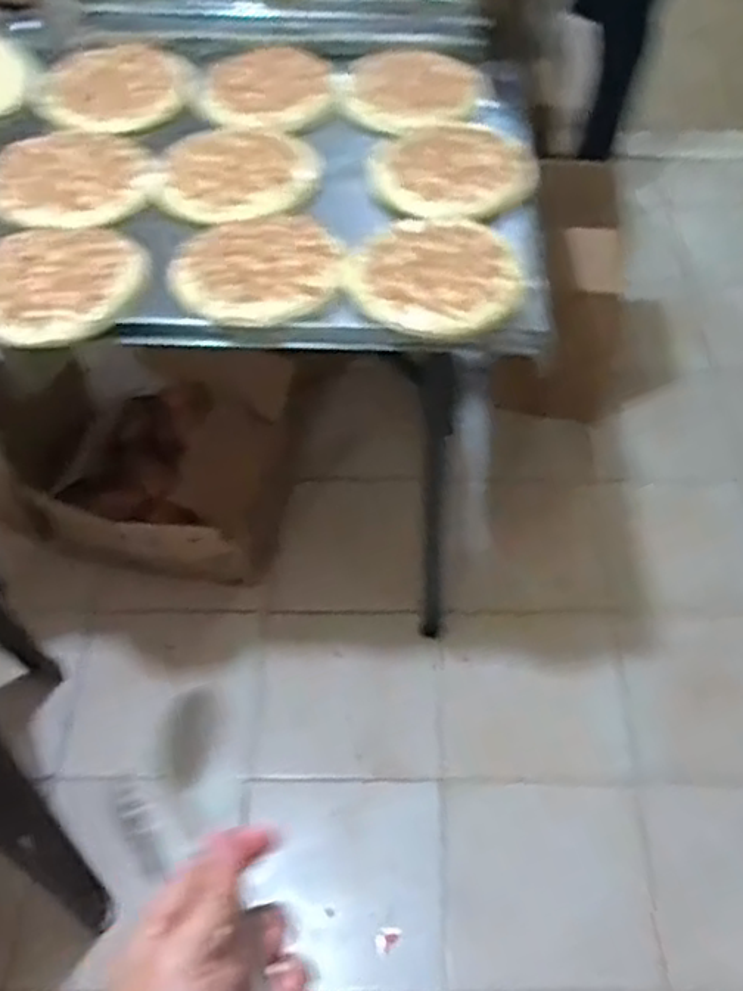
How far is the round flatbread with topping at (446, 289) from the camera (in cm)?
108.7
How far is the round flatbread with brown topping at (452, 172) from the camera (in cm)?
123.6
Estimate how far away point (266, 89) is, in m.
1.37
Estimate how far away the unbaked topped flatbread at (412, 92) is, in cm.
137.2
